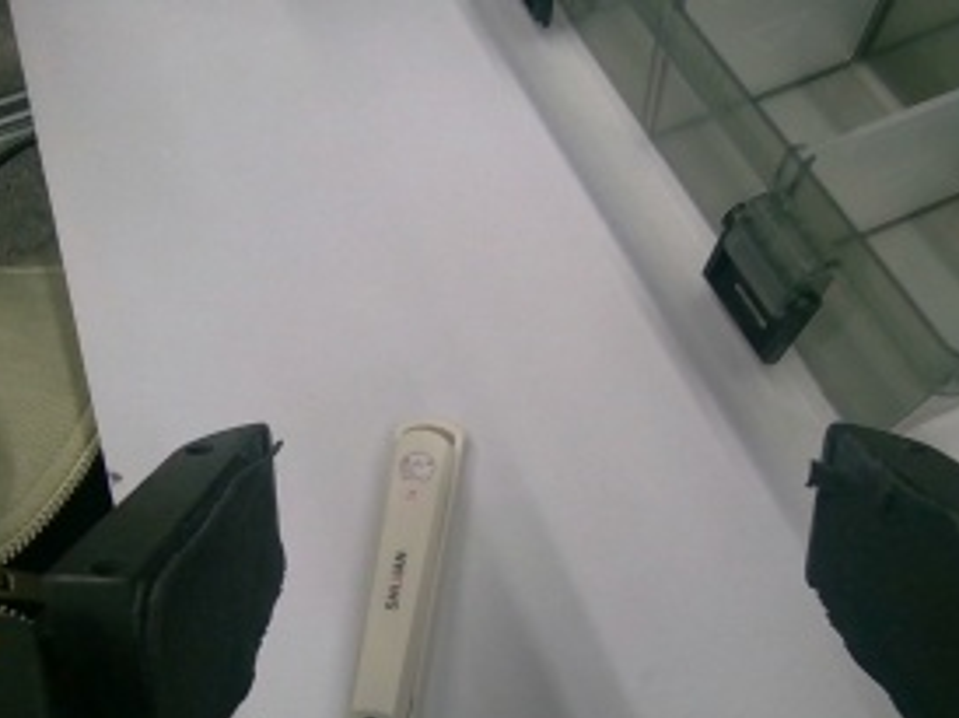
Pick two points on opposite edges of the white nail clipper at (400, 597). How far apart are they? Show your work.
True size ≈ 1.1 cm
Endpoints: (373, 593), (432, 602)
Size in pixels = sqrt((432 - 373)^2 + (602 - 593)^2) = 60 px
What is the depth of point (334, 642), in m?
0.153
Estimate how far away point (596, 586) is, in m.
0.154
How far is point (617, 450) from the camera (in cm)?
16.5
